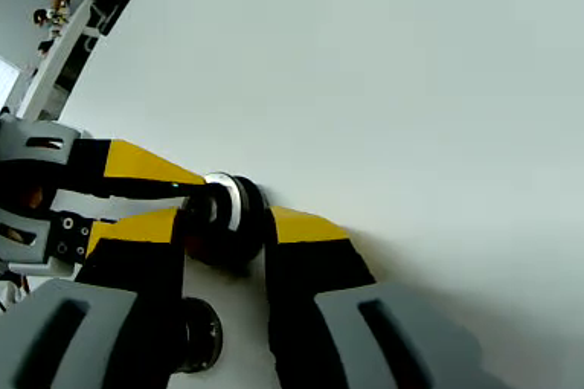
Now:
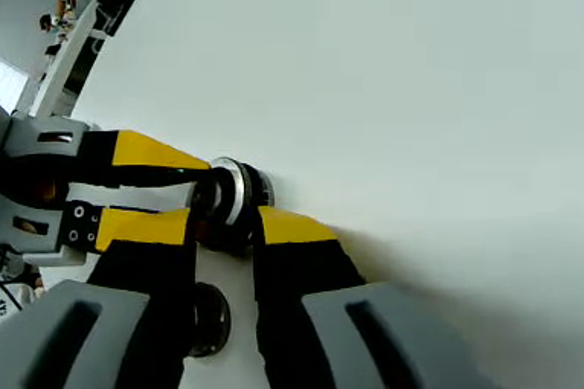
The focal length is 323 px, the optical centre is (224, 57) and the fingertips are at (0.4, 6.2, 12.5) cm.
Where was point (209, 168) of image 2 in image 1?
[204, 183]
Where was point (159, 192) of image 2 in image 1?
[151, 205]
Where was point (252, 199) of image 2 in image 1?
[250, 213]
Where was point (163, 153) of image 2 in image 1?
[157, 165]
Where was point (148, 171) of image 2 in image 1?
[141, 184]
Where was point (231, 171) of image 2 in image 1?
[226, 187]
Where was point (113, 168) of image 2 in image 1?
[104, 179]
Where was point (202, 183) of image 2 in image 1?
[196, 198]
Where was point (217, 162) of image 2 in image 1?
[212, 177]
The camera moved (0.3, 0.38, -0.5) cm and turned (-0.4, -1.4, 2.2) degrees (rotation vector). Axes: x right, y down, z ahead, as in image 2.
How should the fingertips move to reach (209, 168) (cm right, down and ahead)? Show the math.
Match in image 1: (204, 183)
Lens distortion: too large to triangulate
Depth ~ 13.9 cm
Right of the camera ~ -0.6 cm
Down from the camera ~ 5.0 cm
Offset = (right, down, depth) - fingertips = (-0.6, 5.0, 13.9) - (0.4, 6.2, 12.5) = (-1.0, -1.2, 1.4) cm
Would closing now pinch that exact spot? maybe
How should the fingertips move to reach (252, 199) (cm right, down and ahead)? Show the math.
Match in image 1: (250, 213)
Lens distortion: too large to triangulate
Depth ~ 12.3 cm
Right of the camera ~ 1.2 cm
Down from the camera ~ 5.8 cm
Offset = (right, down, depth) - fingertips = (1.2, 5.8, 12.3) - (0.4, 6.2, 12.5) = (0.8, -0.4, -0.2) cm
Would closing now pinch that exact spot? yes
